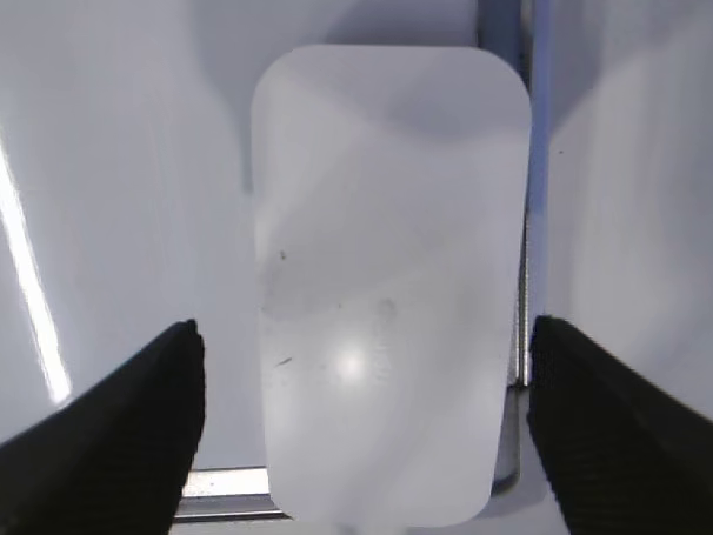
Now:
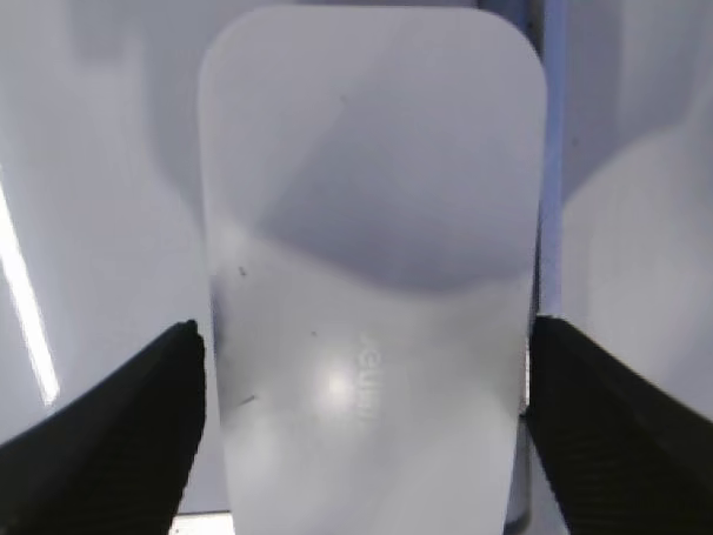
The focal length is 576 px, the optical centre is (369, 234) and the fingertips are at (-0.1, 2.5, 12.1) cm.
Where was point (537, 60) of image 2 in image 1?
[524, 90]
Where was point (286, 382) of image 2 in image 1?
[315, 348]
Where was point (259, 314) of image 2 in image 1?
[291, 288]
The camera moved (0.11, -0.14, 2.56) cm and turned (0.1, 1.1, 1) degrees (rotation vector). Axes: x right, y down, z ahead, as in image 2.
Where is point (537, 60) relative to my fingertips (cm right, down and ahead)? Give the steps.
Same point in image 1: (524, 90)
Lens distortion: small
Without the rotation = (524, 90) rotated by (-0.1, -1.1, -1) degrees = (510, 89)
Parallax in y = 89 - 60 = 29 px
Pixels from centre = 89 - 234 = -145 px
Depth = (focal length * move down - pixels from centre * move ahead) / parallax = (576 * (-0.14) - (-145) * 2.56) / 29 = (-80.64 - (-371.2)) / 29 = 290.56 / 29 = 10.0 cm
Right of the camera = (x - centre x) * depth / focal length = (537 - 369) * 10.0 / 576 = 2.9 cm
Down from the camera = (y - centre y) * depth / focal length = (60 - 234) * 10.0 / 576 = -3.0 cm
Offset = (right, down, depth) - fingertips = (2.9, -3.0, 10.0) - (-0.1, 2.5, 12.1) = (3.0, -5.5, -2.1) cm
Between the fingers? no
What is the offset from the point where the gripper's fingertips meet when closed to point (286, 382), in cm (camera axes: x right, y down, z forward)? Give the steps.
Same point in image 1: (315, 348)
Lens distortion: small
Without the rotation = (315, 348) rotated by (-0.1, -1.1, -1) degrees = (306, 350)
Parallax in y = 350 - 382 = -32 px
Pixels from centre = 350 - 234 = 116 px
Depth = (focal length * move down - pixels from centre * move ahead) / parallax = (576 * (-0.14) - 116 * 2.56) / (-32) = (-80.64 - 296.96) / (-32) = -377.6 / (-32) = 11.8 cm
Right of the camera = (x - centre x) * depth / focal length = (286 - 369) * 11.8 / 576 = -1.7 cm
Down from the camera = (y - centre y) * depth / focal length = (382 - 234) * 11.8 / 576 = 3.0 cm
Offset = (right, down, depth) - fingertips = (-1.7, 3.0, 11.8) - (-0.1, 2.5, 12.1) = (-1.6, 0.5, -0.3) cm
Between the fingers? yes
